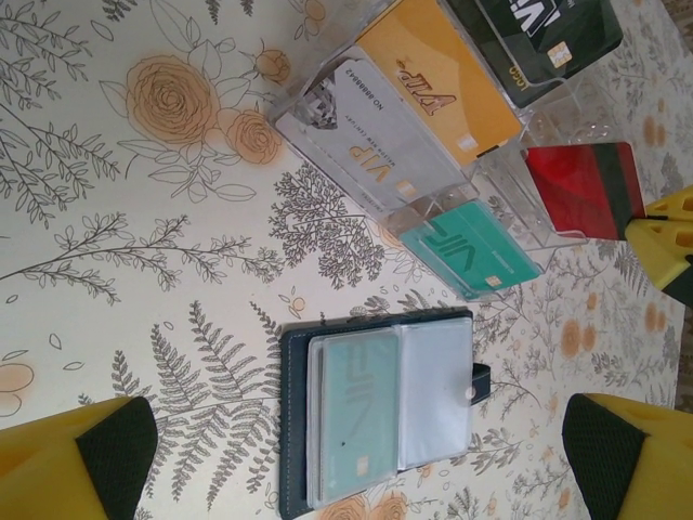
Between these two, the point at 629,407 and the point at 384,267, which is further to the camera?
the point at 384,267

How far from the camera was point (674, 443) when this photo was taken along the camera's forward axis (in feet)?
0.216

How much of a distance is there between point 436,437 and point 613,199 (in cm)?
18.4

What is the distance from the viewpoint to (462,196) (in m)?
0.235

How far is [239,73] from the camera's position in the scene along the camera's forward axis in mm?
207

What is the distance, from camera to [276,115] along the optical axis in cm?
21.4

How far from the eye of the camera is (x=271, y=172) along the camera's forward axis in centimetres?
21.9

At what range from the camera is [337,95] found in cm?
19.7

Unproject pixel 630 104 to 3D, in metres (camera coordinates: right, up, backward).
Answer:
(0.329, 0.183, -0.489)

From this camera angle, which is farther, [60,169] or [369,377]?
[369,377]

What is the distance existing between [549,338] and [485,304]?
0.352 ft

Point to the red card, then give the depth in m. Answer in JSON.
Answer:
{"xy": [585, 186], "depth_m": 0.249}

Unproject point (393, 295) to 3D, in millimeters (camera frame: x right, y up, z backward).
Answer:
(28, -22, -273)

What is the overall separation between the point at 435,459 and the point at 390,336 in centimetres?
9.9

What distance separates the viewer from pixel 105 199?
0.571ft

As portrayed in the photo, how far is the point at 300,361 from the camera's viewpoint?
22.6cm

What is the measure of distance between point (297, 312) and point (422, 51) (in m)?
0.143

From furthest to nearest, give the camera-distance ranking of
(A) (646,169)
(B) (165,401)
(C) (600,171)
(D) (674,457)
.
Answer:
(A) (646,169)
(C) (600,171)
(B) (165,401)
(D) (674,457)
